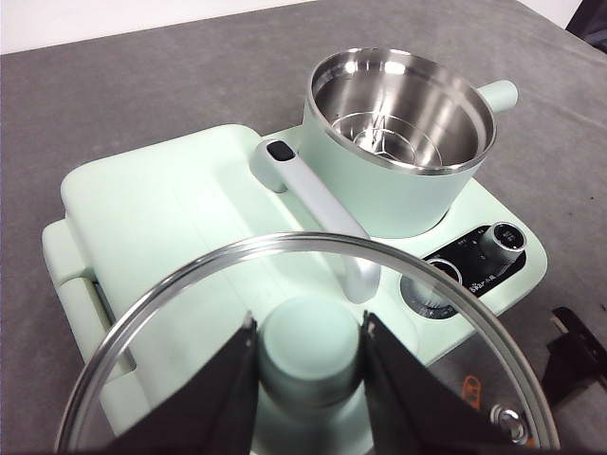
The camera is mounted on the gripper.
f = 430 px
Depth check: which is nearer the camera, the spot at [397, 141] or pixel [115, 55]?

The spot at [397, 141]

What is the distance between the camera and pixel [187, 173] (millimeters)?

Roughly 338 mm

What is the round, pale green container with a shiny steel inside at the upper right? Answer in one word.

Pot

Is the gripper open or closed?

Closed around a knob

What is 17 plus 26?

It's 43

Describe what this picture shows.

A gripper holds a clear glass lid by its pale green knob above a mint green cooking appliance with a steel-lined pot on a dark tabletop.

